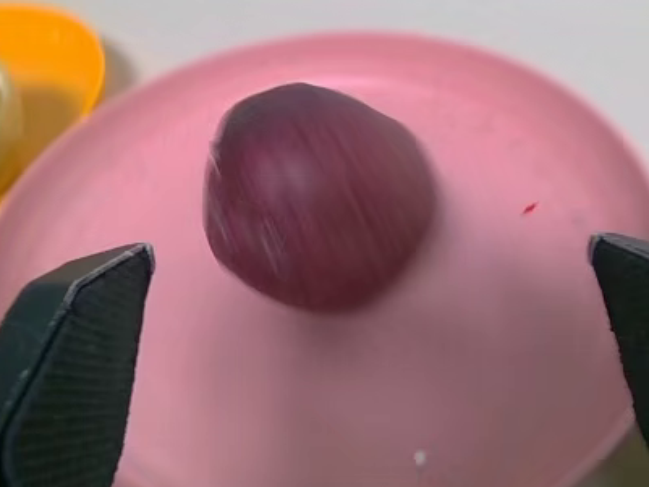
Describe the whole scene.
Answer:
A round, purple-red object that looks like a red onion is on a large pink plate, and it appears slightly blurred. Dark gripper jaws show at the left and right edges. Part of an orange dish with something pale in it is visible at the top left, on a light surface.
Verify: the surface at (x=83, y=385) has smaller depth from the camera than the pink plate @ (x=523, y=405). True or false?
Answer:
True
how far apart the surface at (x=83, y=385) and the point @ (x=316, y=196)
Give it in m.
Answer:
About 0.093 metres apart.
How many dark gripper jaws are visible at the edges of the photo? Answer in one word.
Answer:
Two
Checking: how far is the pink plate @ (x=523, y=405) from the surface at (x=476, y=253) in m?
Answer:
Approximately 0.050 metres.
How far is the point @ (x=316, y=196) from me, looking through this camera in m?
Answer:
Approximately 0.158 metres.
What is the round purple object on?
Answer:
A pink plate
